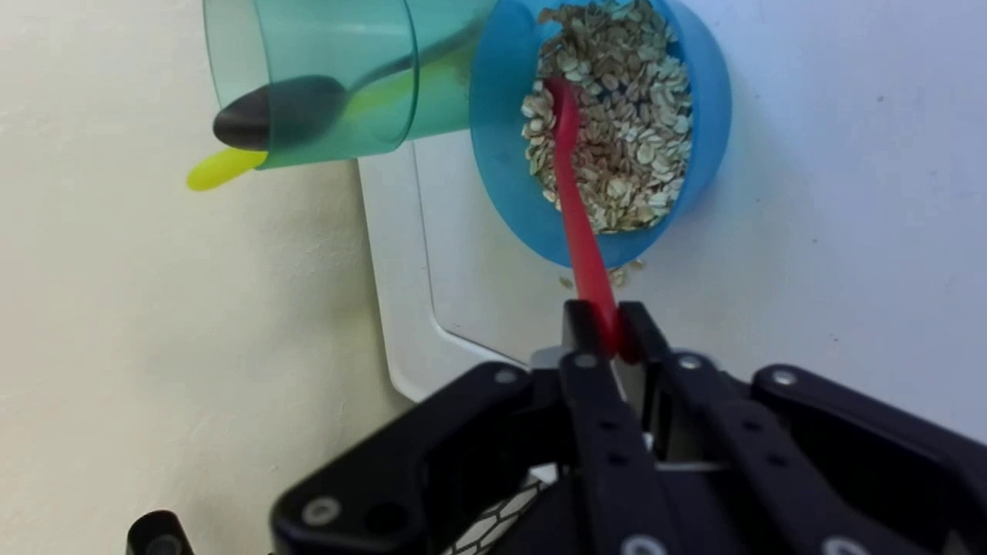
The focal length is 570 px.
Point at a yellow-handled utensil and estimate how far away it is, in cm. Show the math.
Location: (225, 169)
Endpoints: (187, 185), (255, 151)
Span in pixels = √((255 − 187)² + (185 − 151)²) = 76 px
Real span ≈ 3.0 cm
Distance = focal length × real span ÷ span in pixels = 570 × 3.0 ÷ 76 = 22.5 cm
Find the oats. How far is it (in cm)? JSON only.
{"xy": [636, 146], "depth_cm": 23.7}
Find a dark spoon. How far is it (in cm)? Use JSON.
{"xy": [243, 119], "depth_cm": 20.2}
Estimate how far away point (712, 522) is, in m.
0.084
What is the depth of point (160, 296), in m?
0.457
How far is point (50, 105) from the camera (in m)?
0.390
